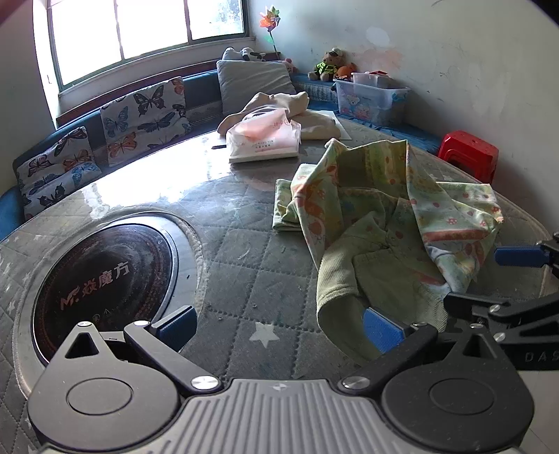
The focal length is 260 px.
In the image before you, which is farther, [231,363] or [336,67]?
[336,67]

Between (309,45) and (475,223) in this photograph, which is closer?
(475,223)

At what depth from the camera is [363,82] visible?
128.7cm

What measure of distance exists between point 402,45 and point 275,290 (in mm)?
1733

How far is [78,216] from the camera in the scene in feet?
1.177

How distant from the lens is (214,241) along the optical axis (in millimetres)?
285

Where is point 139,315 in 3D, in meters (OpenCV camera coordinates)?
(-0.140, 0.069, 0.222)

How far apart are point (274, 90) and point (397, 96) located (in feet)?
2.943

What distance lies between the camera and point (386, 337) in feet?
0.352

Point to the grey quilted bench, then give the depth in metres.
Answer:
(244, 265), 0.258 metres

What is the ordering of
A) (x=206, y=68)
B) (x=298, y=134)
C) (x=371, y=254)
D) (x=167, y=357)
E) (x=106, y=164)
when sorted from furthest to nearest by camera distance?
(x=206, y=68) > (x=106, y=164) > (x=298, y=134) > (x=371, y=254) > (x=167, y=357)

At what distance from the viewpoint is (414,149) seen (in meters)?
0.447

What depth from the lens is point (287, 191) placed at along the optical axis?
0.317 m

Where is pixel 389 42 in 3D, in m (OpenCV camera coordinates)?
(0.693, -1.301, 1.173)

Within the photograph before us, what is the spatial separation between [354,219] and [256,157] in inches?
8.85

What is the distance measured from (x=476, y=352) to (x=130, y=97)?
6.135 feet

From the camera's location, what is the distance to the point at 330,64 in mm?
1572

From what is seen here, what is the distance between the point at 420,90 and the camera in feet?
4.008
